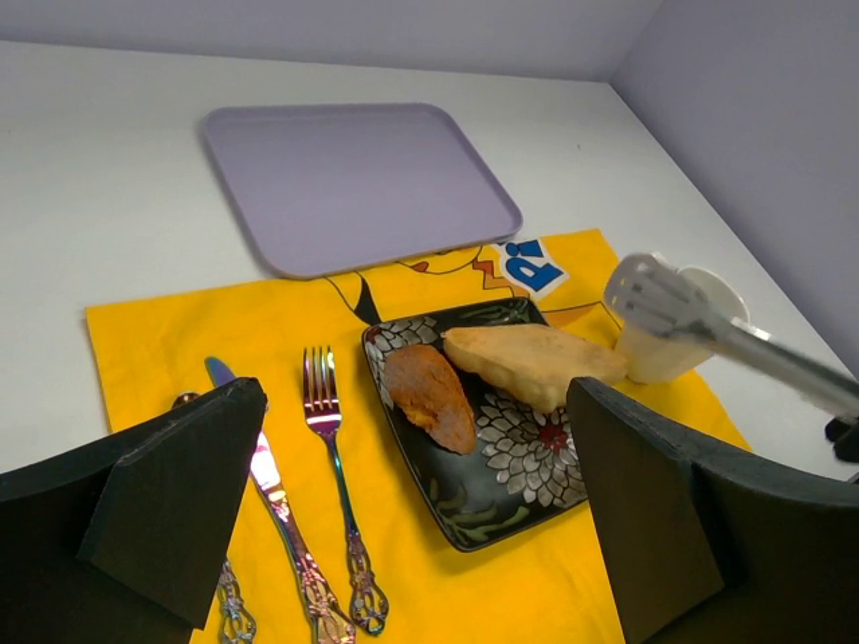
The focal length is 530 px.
Hey, is the bread at (532, 361) within 15 cm of your fingertips right now? Return JSON.
Answer: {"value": false}
If I wanted my jaws lined up with the white cup, how far would I slide sideways? Answer in centimeters. Roughly is fine. Return JSON. Positive means right.
Answer: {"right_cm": 22}
For alignment with the plate at (517, 482), would you move the gripper left or right? Return JSON.
Answer: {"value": "right"}
